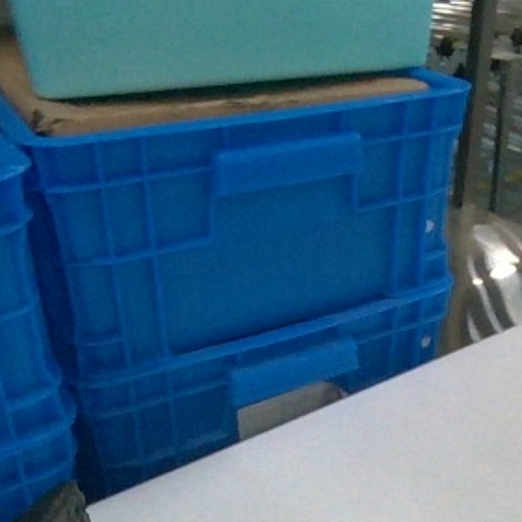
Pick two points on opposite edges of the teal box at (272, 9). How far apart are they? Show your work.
True span ≈ 29.6 cm
Edges: (11, 8), (429, 11)
Span in the image = √((429 - 11)² + (11 - 8)²) = 418 px
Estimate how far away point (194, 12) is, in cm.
49.8
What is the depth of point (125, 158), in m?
0.43
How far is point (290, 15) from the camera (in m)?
0.53
